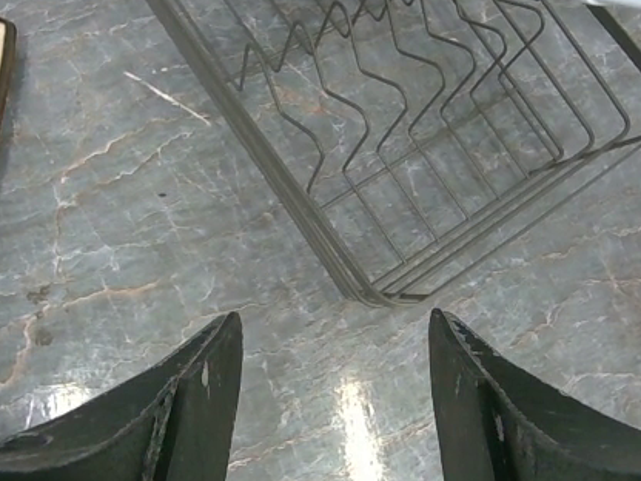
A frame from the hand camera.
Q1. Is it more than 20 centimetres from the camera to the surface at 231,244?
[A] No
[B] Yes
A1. B

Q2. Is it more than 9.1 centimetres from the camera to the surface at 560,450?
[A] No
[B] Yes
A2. A

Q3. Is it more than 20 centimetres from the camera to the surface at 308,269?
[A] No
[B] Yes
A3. B

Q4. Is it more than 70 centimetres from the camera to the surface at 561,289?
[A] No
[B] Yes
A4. A

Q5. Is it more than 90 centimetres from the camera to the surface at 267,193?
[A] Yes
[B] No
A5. B

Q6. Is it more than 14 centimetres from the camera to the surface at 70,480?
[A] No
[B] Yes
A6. A

